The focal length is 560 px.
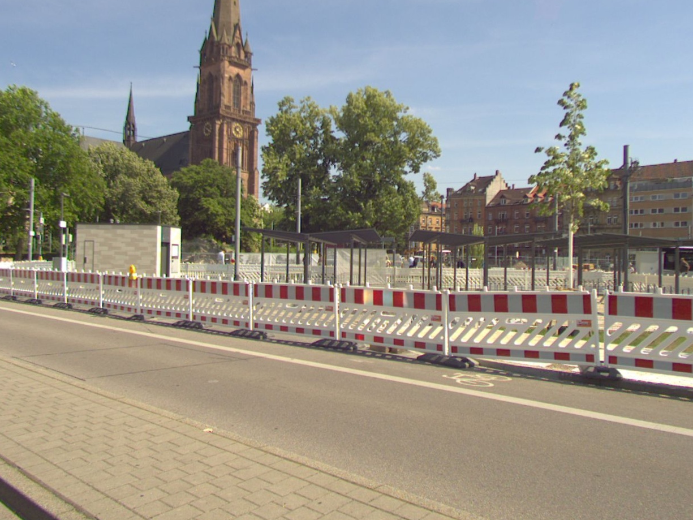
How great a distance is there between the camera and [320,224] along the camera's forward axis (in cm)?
6221

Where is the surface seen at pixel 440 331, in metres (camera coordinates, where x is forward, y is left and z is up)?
(12.50, -2.05, -1.52)

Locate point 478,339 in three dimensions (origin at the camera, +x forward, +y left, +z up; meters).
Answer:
(11.21, -2.58, -1.50)

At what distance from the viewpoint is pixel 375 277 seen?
1116 inches

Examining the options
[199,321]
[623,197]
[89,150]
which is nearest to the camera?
[199,321]

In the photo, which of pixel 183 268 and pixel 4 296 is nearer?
pixel 4 296

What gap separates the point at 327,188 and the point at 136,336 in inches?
1968

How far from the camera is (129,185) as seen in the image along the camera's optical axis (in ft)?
234

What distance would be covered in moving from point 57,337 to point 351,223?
1941 inches

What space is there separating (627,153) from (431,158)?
36529 millimetres

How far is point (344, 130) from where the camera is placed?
2545 inches

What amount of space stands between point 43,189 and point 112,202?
884cm

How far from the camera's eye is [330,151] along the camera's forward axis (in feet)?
200

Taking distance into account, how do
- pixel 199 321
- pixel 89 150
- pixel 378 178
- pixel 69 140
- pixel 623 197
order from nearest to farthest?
pixel 199 321 → pixel 623 197 → pixel 378 178 → pixel 69 140 → pixel 89 150

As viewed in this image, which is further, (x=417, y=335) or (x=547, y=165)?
(x=547, y=165)

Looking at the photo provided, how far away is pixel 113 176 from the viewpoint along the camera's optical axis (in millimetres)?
74446

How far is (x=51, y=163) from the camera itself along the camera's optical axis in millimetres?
63866

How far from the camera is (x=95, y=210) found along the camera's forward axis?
72119 mm

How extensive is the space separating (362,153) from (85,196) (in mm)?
33161

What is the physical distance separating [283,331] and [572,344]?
5.50 metres

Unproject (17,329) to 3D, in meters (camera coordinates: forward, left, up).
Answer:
(11.38, 6.71, -1.38)

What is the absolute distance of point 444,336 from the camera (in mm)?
11130

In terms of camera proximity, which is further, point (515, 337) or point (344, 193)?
point (344, 193)
